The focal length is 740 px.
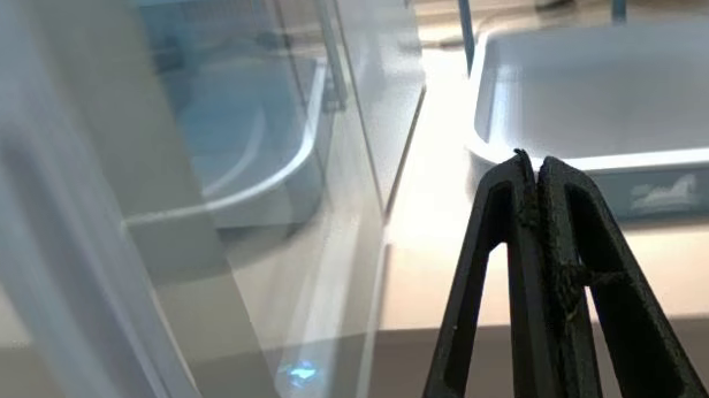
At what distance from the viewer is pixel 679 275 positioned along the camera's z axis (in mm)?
548

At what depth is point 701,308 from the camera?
51.1cm

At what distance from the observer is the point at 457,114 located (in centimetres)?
85.1

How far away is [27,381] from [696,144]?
0.65 m

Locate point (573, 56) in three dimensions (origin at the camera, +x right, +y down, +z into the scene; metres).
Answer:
(0.267, -0.174, 0.890)

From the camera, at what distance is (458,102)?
87.3cm

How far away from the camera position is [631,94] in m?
0.81

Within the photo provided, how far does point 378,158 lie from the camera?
0.65 metres

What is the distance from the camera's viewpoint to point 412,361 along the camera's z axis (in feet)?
1.90

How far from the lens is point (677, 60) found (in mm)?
852

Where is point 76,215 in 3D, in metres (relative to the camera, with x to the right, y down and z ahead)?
(-0.081, 0.005, 0.238)

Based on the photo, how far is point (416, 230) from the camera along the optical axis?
673 millimetres

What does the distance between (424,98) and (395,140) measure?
0.19 metres

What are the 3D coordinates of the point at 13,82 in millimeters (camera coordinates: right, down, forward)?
(-90, -31, 220)
